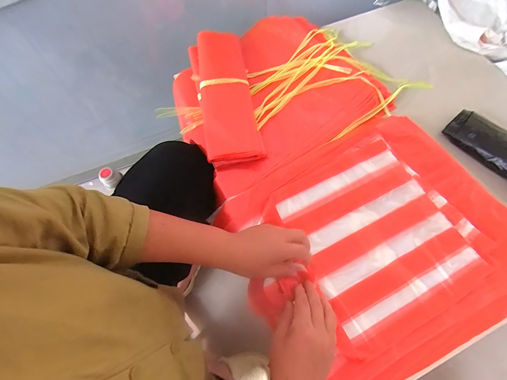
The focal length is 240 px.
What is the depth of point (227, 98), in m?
0.544
